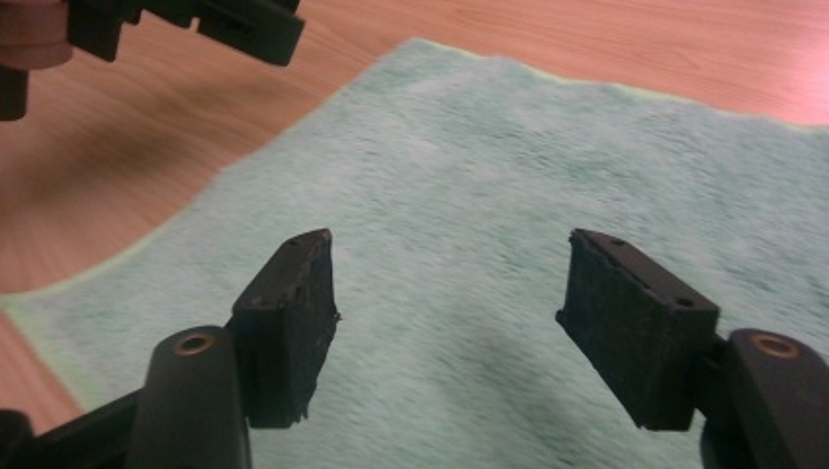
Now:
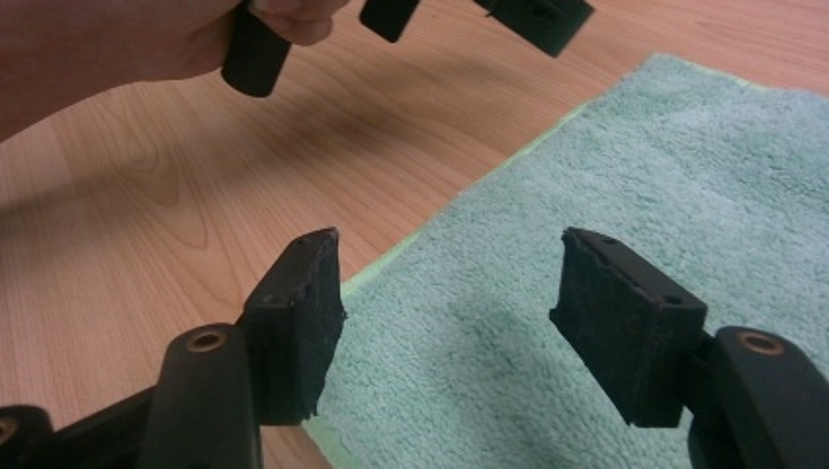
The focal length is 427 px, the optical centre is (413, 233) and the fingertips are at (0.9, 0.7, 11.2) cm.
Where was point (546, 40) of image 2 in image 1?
[266, 51]
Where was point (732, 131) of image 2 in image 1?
[443, 93]
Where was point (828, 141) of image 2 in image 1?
[500, 93]
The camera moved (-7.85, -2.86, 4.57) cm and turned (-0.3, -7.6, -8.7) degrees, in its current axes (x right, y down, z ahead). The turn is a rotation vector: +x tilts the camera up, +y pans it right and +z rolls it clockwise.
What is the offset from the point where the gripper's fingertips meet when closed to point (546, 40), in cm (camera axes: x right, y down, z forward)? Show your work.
Same point in image 1: (266, 51)
Lens distortion: small
Corrected for the turn = (266, 51) rotated by (0.3, 7.6, 8.7) degrees = (355, 39)
Parallax in x = 355 - 546 = -191 px
Pixels from centre = 355 - 413 = -58 px
Depth = (focal length · move right - pixels from centre · move ahead) / parallax = (427 · (-7.85) - (-58) · 4.57) / (-191) = (-3351.95 - (-265.06)) / (-191) = -3086.89 / (-191) = 16.2 cm
Right of the camera = (x - centre x) · depth / focal length = (546 - 413) · 16.2 / 427 = 5.0 cm
Down from the camera = (y - centre y) · depth / focal length = (40 - 233) · 16.2 / 427 = -7.3 cm
Offset = (right, down, depth) - fingertips = (5.0, -7.3, 16.2) - (0.9, 0.7, 11.2) = (4.1, -8.0, 5.0) cm
Is that point where the fingertips would close? no
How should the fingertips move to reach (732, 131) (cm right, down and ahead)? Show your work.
Same point in image 1: (443, 93)
Lens distortion: small
Corrected for the turn = (443, 93) rotated by (0.3, 7.6, 8.7) degrees = (522, 98)
Parallax in x = 522 - 732 = -210 px
Pixels from centre = 522 - 413 = 109 px
Depth = (focal length · move right - pixels from centre · move ahead) / parallax = (427 · (-7.85) - 109 · 4.57) / (-210) = (-3351.95 - 498.13) / (-210) = -3850.08 / (-210) = 18.3 cm
Right of the camera = (x - centre x) · depth / focal length = (732 - 413) · 18.3 / 427 = 13.7 cm
Down from the camera = (y - centre y) · depth / focal length = (131 - 233) · 18.3 / 427 = -4.4 cm
Offset = (right, down, depth) - fingertips = (13.7, -4.4, 18.3) - (0.9, 0.7, 11.2) = (12.8, -5.1, 7.1) cm
Is that point where the fingertips would close? no
